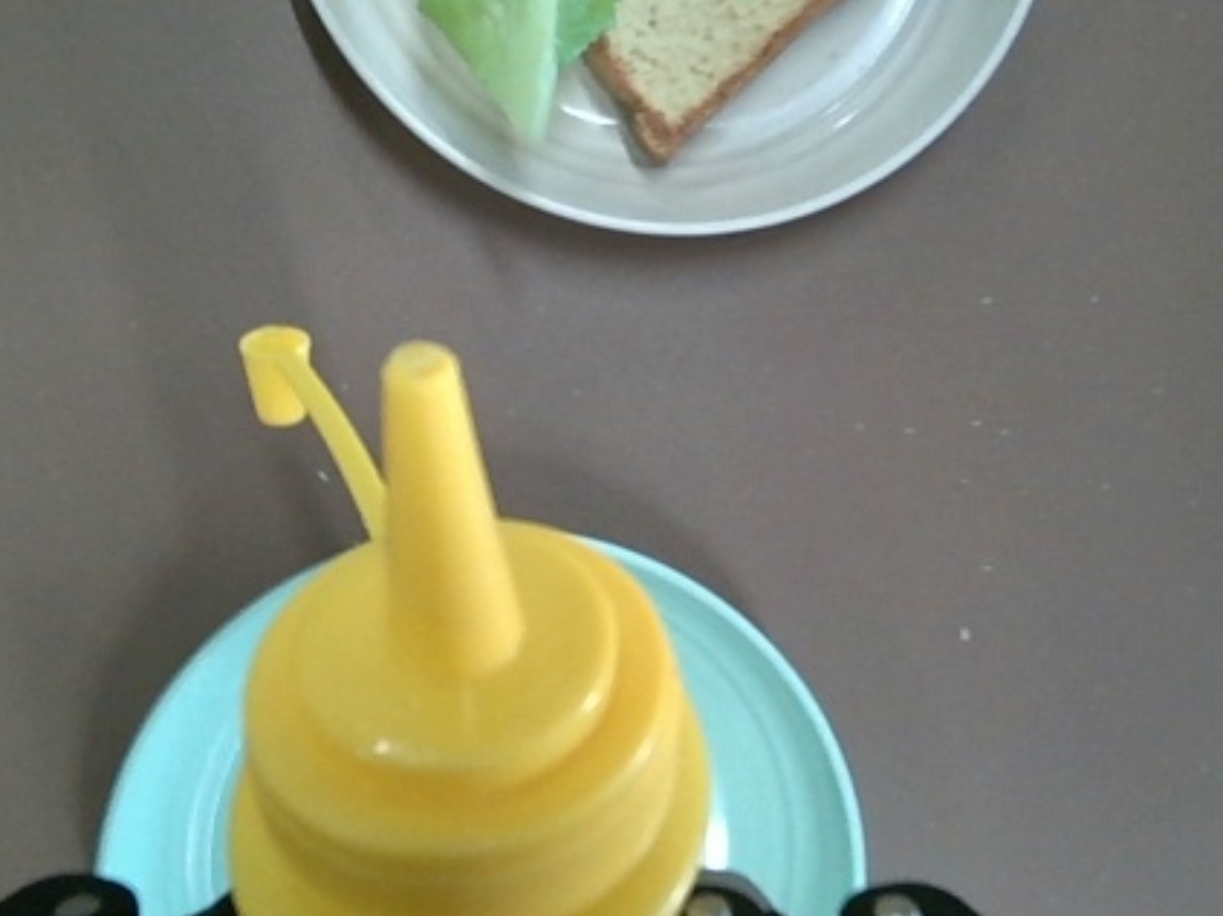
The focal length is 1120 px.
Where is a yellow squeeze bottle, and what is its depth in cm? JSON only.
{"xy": [475, 790], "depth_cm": 9.0}
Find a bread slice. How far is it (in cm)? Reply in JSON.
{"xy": [706, 10], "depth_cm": 28.3}
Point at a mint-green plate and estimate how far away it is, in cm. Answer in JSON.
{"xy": [782, 816], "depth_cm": 30.9}
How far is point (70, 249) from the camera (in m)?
0.293
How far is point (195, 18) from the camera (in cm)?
29.3
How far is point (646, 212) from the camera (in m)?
0.285
